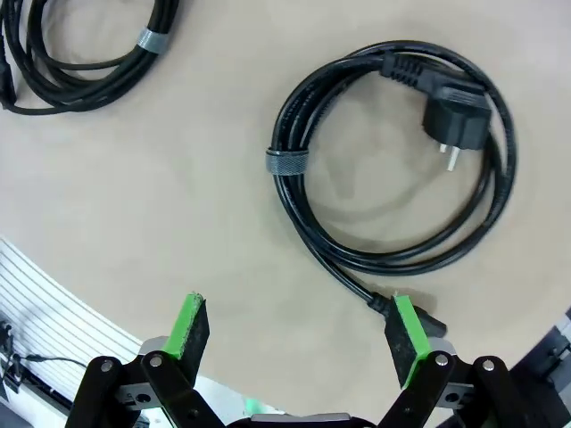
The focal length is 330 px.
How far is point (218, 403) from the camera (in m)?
0.423
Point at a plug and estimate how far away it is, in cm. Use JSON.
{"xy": [457, 119], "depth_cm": 13.7}
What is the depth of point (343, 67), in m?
0.143
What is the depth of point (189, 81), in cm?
16.7
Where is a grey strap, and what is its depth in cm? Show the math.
Position in the image: (280, 162)
Endpoints: (265, 161), (306, 163)
Span in the image = sqrt((306 - 265)**2 + (163 - 161)**2) = 41 px
Actual span ~ 2.1 cm
Depth = focal length * actual span / span in the image = 330 * 2.1 / 41 = 16.9 cm
